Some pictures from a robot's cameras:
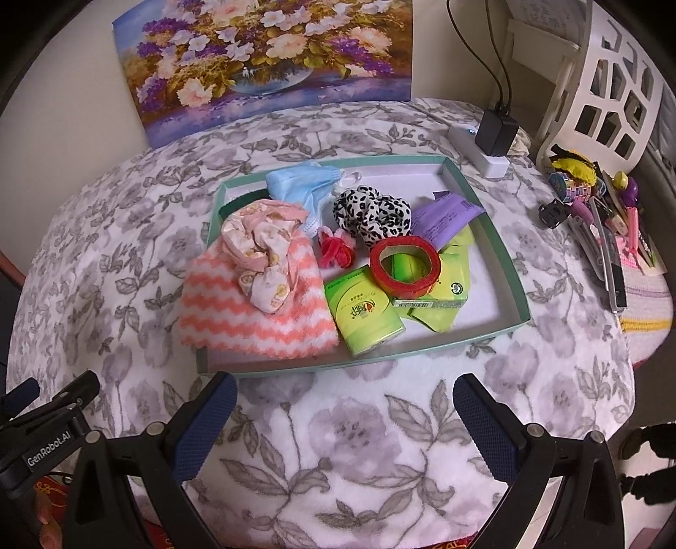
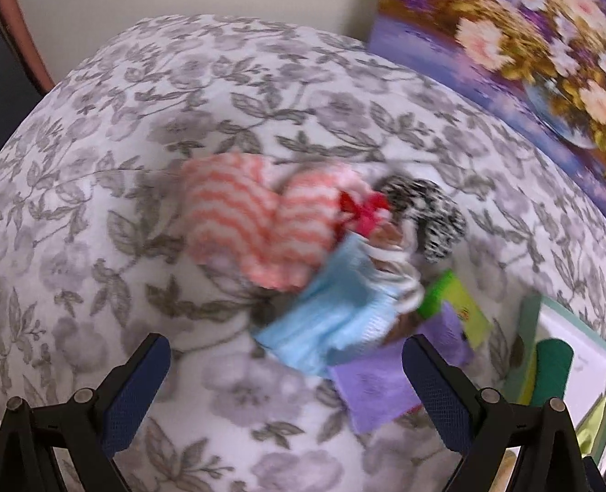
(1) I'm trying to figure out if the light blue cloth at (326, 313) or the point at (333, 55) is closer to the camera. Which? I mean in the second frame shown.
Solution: The light blue cloth at (326, 313)
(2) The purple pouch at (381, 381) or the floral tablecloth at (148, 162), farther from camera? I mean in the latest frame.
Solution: The floral tablecloth
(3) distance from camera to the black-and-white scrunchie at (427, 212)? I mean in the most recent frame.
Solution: 19.1 centimetres
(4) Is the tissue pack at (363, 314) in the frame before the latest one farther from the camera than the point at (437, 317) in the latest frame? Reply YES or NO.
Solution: YES
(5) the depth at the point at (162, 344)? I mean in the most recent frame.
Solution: 9.5 centimetres
